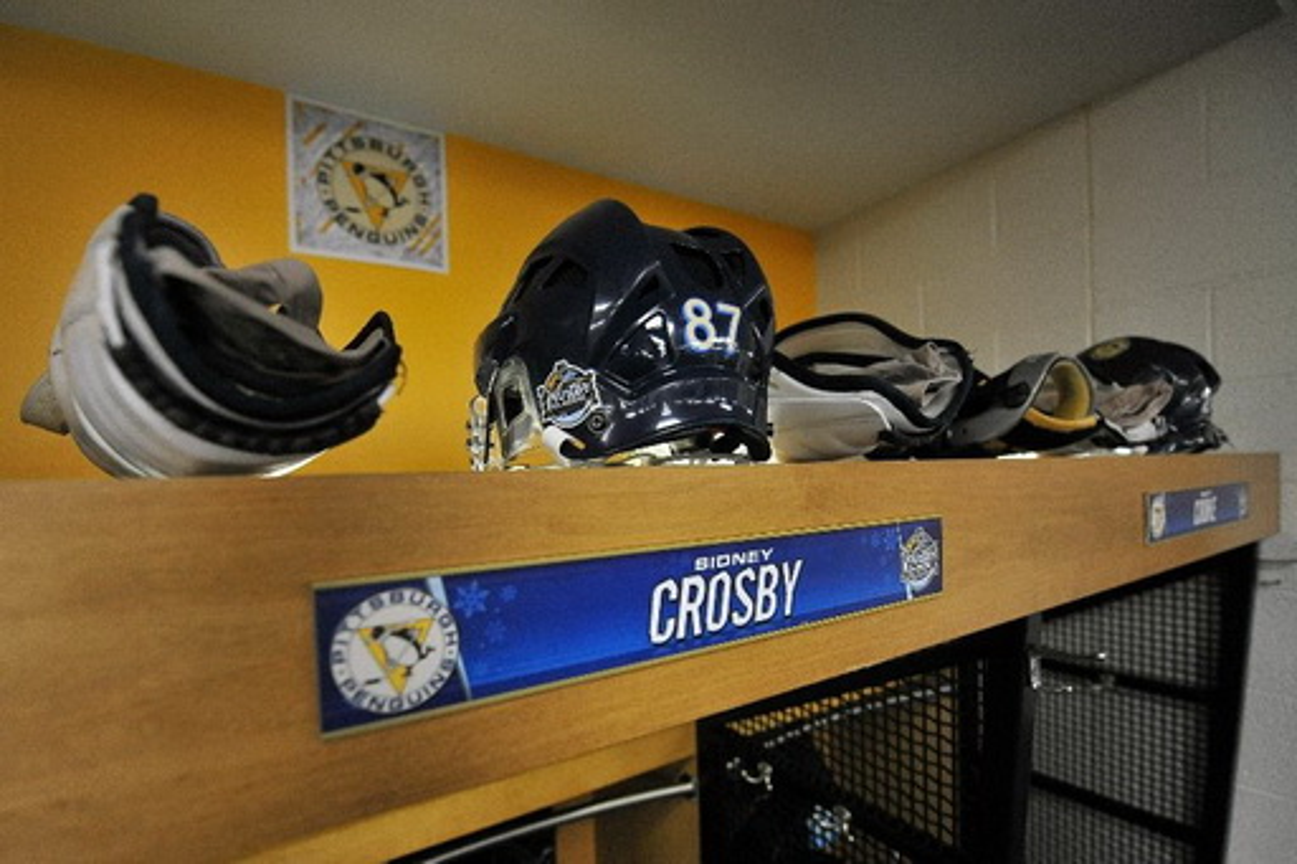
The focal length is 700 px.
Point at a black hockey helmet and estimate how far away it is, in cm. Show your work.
Pixel: (626, 345)
Opposite edges: (477, 386), (773, 307)
Span in the image = √((773 − 477)² + (386 − 307)²) = 306 px
Physical span ≈ 26.0 cm
Depth = focal length × physical span / span in the image = 700 × 26.0 / 306 = 59.5 cm
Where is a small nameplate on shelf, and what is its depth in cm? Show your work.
Pixel: (594, 616)
Opposite edges: (320, 662), (938, 556)
Span in the image = √((938 − 320)² + (662 − 556)²) = 627 px
Physical span ≈ 34.2 cm
Depth = focal length × physical span / span in the image = 700 × 34.2 / 627 = 38.2 cm
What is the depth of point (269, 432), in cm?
36.4
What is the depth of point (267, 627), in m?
0.301
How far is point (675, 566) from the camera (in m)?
0.415
